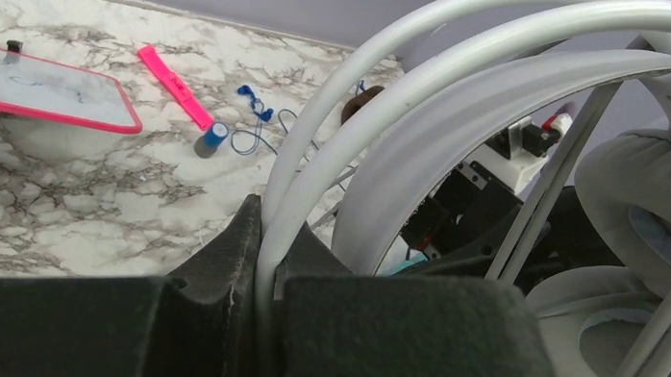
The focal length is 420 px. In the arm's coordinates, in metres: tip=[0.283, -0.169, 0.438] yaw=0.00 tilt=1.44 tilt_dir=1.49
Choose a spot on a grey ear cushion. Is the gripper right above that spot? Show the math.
Grey ear cushion: pixel (636, 172)
Going straight down, the gripper lands at: (274, 203)
Offset right in the image ≈ 0.094 m
Offset up in the image ≈ 0.003 m
Image right, in the arm's axes = (cos(yaw), sin(yaw)) = (cos(0.00), sin(0.00)) = (1.000, 0.000)
Image up, in the arm's axes = (-sin(yaw), cos(yaw)) = (0.000, 1.000)
Move = offset right × image right + offset up × image up = 0.094 × (1.000, 0.000) + 0.003 × (0.000, 1.000) = (0.094, 0.003) m
Target = tip + move = (0.283, -0.169) + (0.094, 0.003) = (0.377, -0.166) m
Length of the move = √(0.094² + 0.003²) = 0.094 m
Lined up (within 0.02 m)? 0.094 ≥ 0.02, so no
